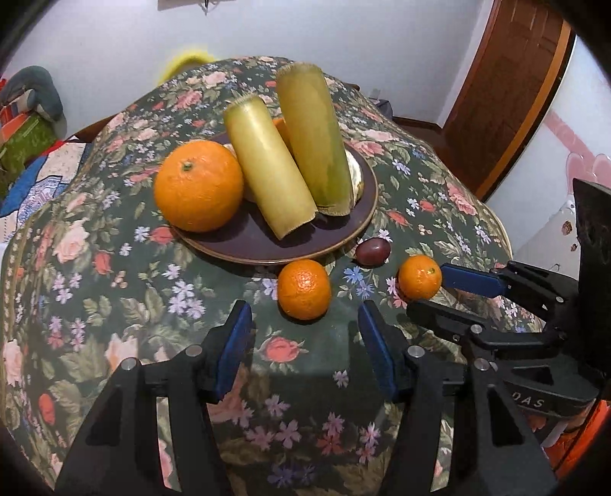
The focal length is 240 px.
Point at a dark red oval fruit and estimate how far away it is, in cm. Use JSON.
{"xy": [372, 252], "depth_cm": 16.4}
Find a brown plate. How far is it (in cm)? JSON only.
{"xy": [244, 240], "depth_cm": 17.1}
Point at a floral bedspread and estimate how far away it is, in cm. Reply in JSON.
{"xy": [306, 409], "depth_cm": 10.6}
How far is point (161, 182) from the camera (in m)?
0.13
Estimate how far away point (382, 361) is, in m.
0.08
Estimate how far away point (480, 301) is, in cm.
16.5
